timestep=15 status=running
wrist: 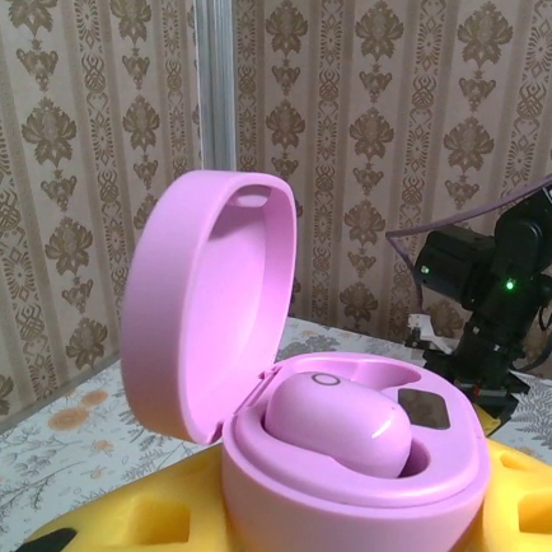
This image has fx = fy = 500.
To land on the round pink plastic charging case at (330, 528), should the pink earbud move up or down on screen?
Down.
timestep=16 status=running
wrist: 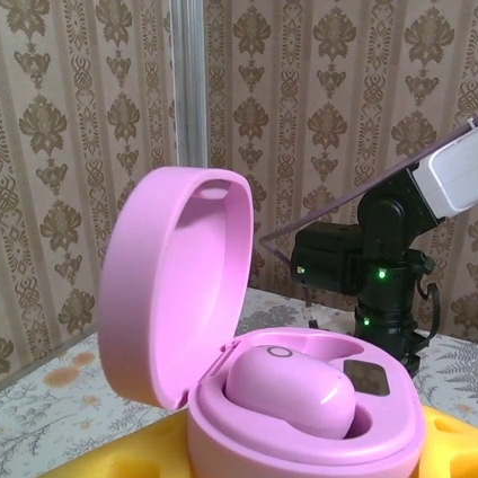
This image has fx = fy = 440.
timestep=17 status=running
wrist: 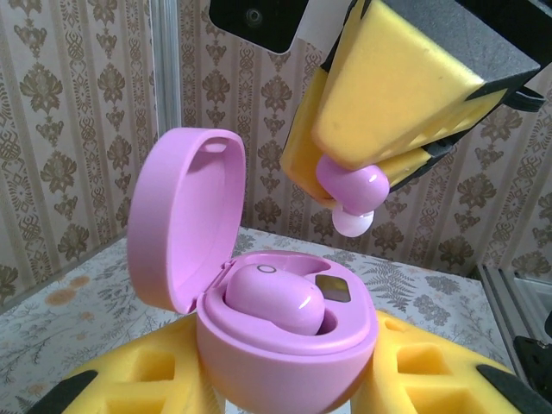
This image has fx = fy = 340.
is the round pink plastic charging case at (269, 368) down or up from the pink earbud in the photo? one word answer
Down.
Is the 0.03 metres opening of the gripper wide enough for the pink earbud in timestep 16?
Yes.
